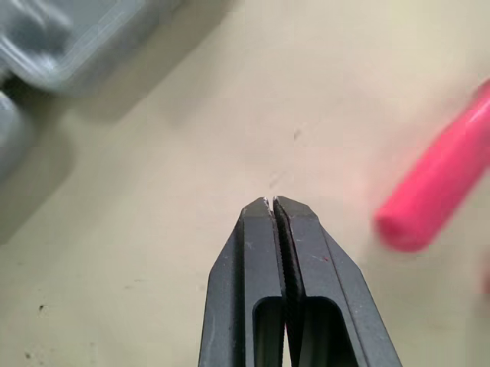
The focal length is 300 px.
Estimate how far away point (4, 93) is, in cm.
10.7
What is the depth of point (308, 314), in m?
0.061
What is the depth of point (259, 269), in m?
0.064
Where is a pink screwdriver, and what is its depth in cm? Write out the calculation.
Location: (436, 195)
Endpoints: (424, 152), (471, 188)
Apparent span = √((471 - 424)² + (188 - 152)²) = 59 px
Physical span ≈ 2.2 cm
Depth = focal length × physical span / apparent span = 300 × 2.2 / 59 = 11.2 cm
